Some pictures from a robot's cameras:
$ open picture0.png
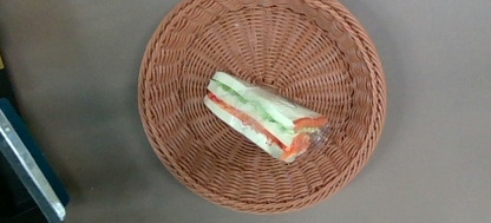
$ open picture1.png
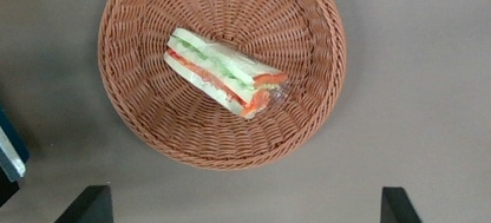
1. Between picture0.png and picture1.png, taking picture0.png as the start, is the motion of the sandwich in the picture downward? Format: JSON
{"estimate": "no"}
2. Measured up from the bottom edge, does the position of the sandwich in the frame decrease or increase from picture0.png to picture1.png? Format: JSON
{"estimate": "increase"}
